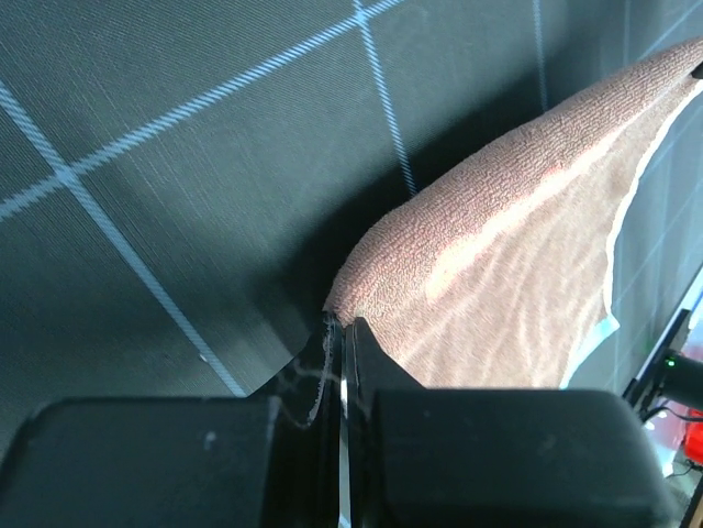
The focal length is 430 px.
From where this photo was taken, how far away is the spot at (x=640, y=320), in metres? The spot at (x=640, y=320) sits about 0.493 metres away.
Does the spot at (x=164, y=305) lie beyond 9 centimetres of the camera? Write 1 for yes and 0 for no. 1
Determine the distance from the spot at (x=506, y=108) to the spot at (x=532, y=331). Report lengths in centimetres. Somewhere around 14.1 centimetres.
